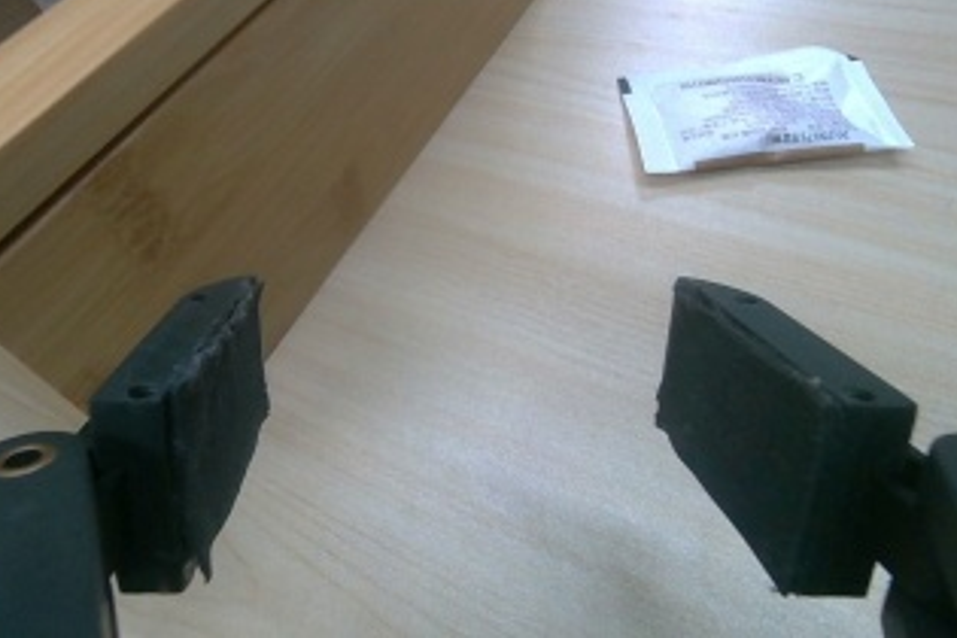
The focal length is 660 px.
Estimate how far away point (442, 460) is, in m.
0.15
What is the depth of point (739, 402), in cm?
7.8
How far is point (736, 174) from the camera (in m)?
0.18
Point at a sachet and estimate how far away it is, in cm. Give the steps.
Position in the image: (764, 104)
Endpoints: (630, 121), (878, 96)
Span in the image = √((878 − 630)² + (121 − 96)²) = 249 px
Real span ≈ 6.9 cm
Depth = focal length × real span ÷ span in the image = 660 × 6.9 ÷ 249 = 18.3 cm
